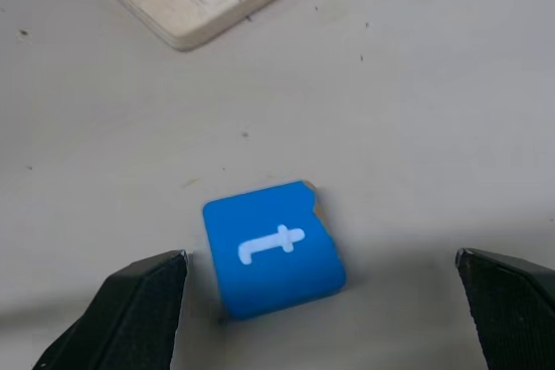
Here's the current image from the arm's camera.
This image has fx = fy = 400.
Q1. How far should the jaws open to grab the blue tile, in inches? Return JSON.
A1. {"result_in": 1.1}

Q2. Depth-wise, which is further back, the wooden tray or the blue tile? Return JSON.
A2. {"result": "wooden tray"}

